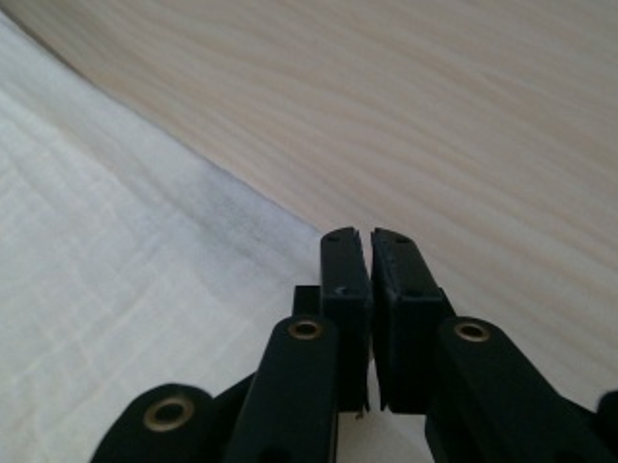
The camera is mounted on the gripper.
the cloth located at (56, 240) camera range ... 0.154 m
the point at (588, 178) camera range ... 0.170 m
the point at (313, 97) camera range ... 0.196 m
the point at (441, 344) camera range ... 0.066 m
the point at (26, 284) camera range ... 0.144 m
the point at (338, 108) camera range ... 0.192 m
